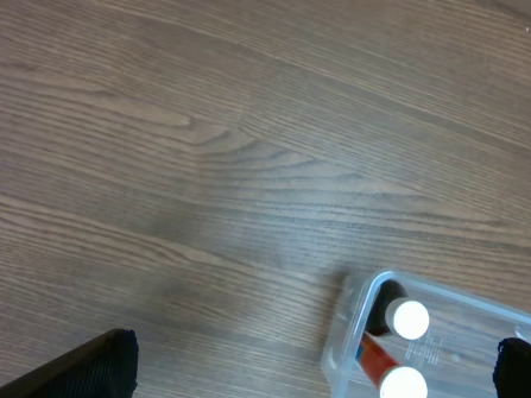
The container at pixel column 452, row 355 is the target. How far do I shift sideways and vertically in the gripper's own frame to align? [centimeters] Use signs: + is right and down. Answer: 15.2, 25.7
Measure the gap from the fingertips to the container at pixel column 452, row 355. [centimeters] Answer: 38.7
